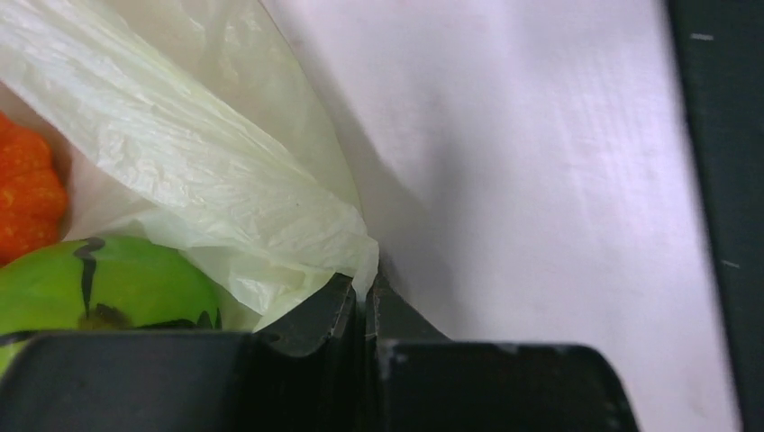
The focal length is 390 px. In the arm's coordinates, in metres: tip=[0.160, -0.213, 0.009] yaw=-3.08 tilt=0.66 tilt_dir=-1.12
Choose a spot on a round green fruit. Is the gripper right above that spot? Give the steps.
Round green fruit: pixel (99, 283)
Going straight down, the gripper lands at: (368, 262)
Error right in the image ≈ -0.082 m
Error up in the image ≈ 0.000 m
Image right, in the arm's axes = (cos(yaw), sin(yaw)) = (cos(-3.08), sin(-3.08)) = (-0.998, -0.062)
Image up, in the arm's axes = (-sin(yaw), cos(yaw)) = (0.062, -0.998)
Move = error right * image right + error up * image up = -0.082 * (-0.998, -0.062) + 0.000 * (0.062, -0.998) = (0.082, 0.005) m
Goal = tip + move = (0.160, -0.213) + (0.082, 0.005) = (0.242, -0.208) m
Length of the move = sqrt(0.082^2 + 0.005^2) = 0.082 m
Lined up (within 0.02 m)? 0.082 >= 0.02, so no
